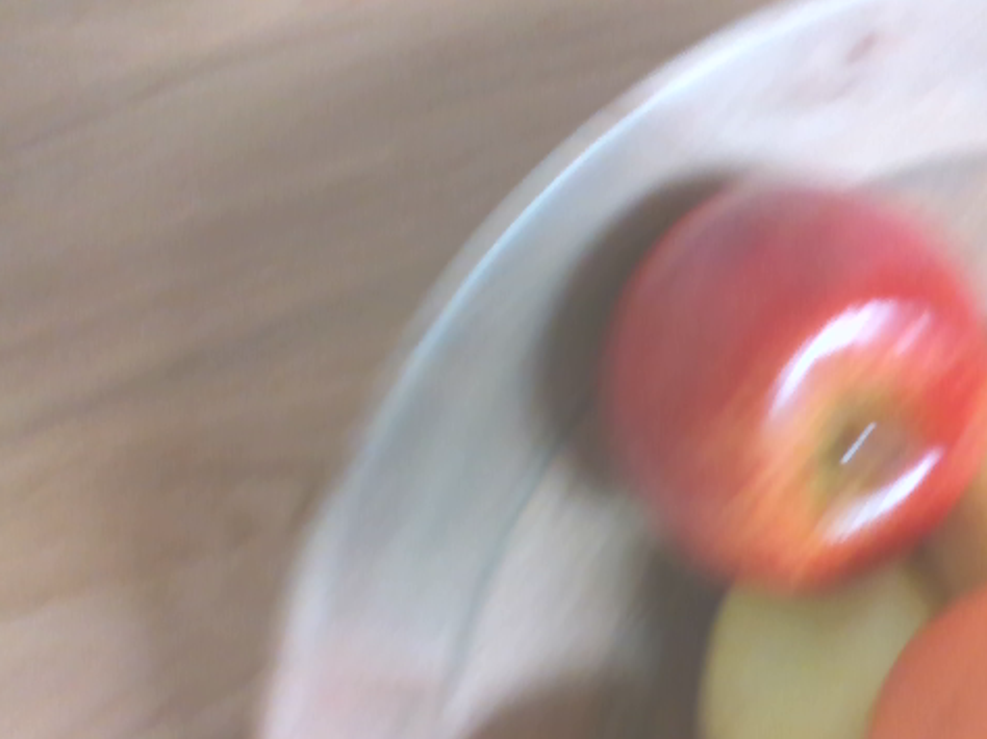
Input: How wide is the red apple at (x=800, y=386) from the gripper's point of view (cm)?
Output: Around 8 cm across.
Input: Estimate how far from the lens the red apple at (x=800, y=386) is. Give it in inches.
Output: It's about 9 in away.
